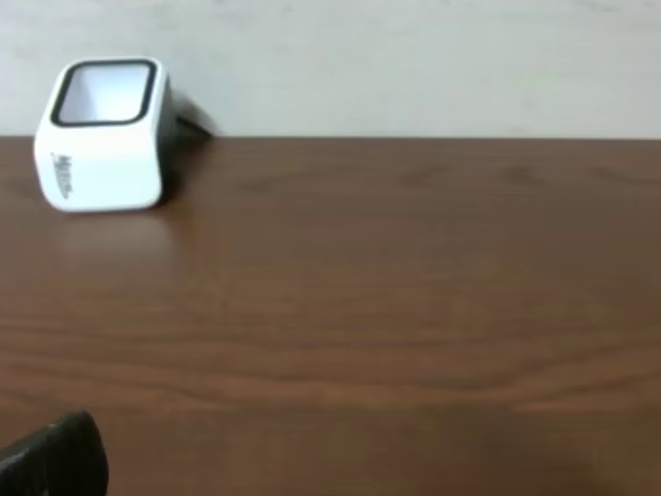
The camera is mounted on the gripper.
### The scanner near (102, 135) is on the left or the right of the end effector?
Left

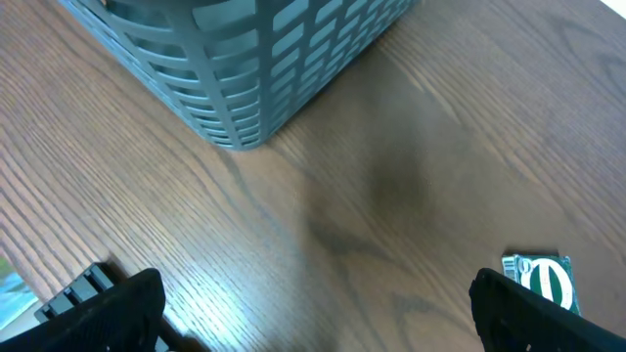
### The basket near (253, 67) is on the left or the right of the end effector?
Left

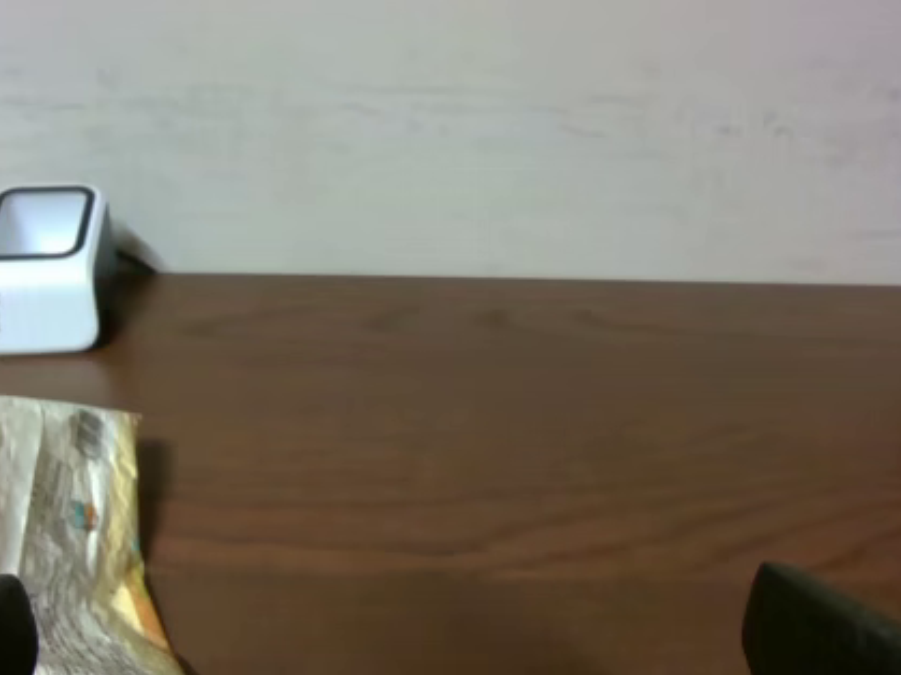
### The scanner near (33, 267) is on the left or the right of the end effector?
Left

